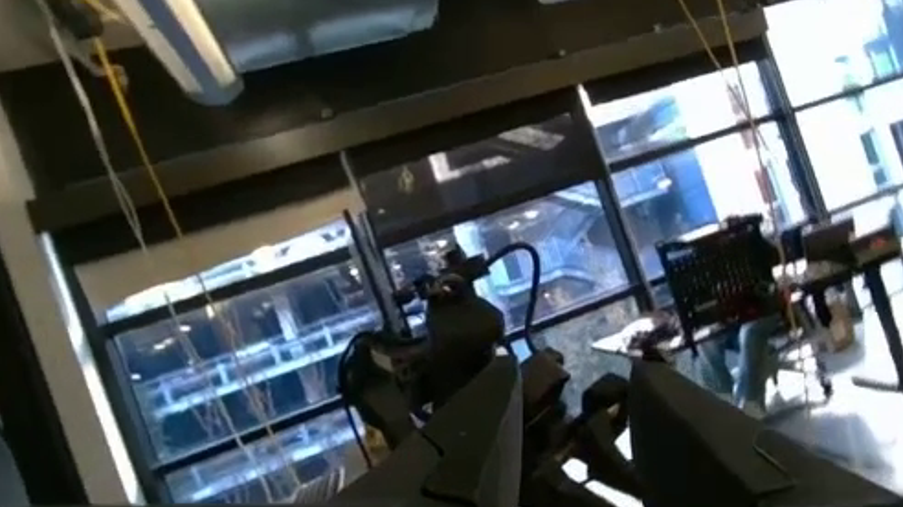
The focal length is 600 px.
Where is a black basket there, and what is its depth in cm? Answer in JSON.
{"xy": [720, 276], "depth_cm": 254.9}
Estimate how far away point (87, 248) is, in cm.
337.4
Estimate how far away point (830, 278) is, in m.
2.746
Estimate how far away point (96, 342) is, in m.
3.350
